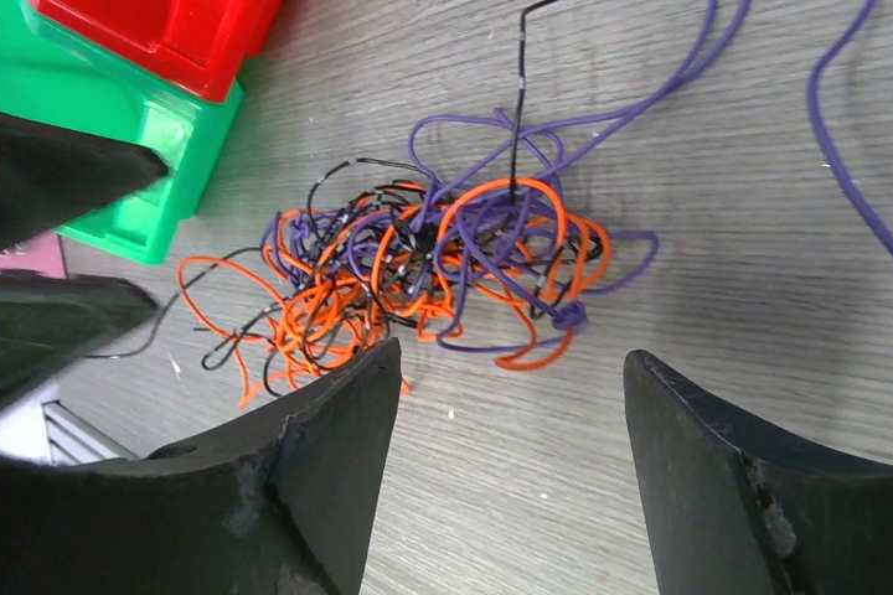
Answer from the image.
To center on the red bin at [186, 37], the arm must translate left.
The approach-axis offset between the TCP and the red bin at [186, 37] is 14cm.
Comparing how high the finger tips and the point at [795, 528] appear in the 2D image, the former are higher.
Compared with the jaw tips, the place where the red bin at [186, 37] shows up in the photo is higher.
